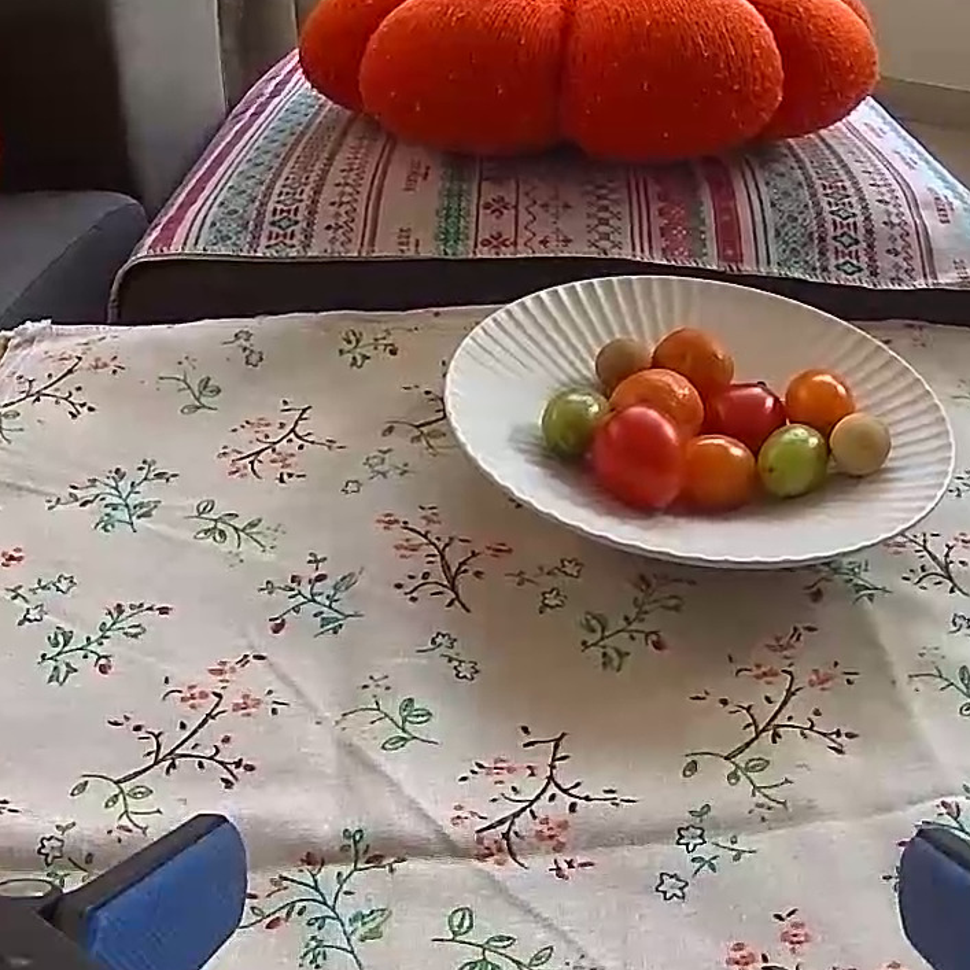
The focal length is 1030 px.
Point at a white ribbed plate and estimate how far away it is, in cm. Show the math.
Pixel: (538, 346)
Edges: (445, 400), (953, 443)
Size in pixels = √((953 − 445)² + (443 − 400)²) = 510 px
Actual size ≈ 21.3 cm
Depth = focal length × actual size ÷ size in pixels = 1030 × 21.3 ÷ 510 = 43.0 cm
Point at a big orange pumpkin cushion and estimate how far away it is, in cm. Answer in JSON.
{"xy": [630, 48], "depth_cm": 47.7}
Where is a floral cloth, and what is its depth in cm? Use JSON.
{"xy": [576, 817], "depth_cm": 31.4}
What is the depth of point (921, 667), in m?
0.364
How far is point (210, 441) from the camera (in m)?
0.444
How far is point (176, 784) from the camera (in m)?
0.315
